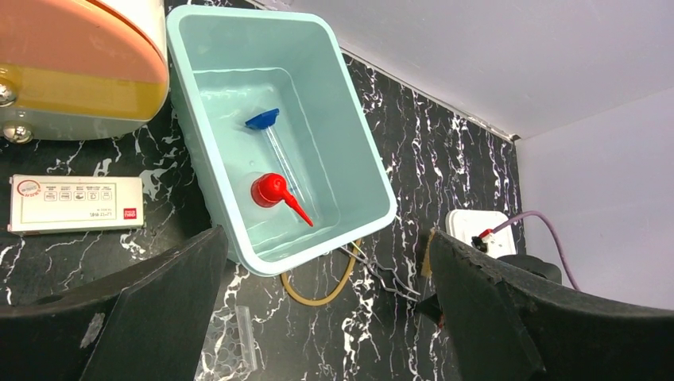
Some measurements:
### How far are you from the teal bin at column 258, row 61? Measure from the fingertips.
15.9 in

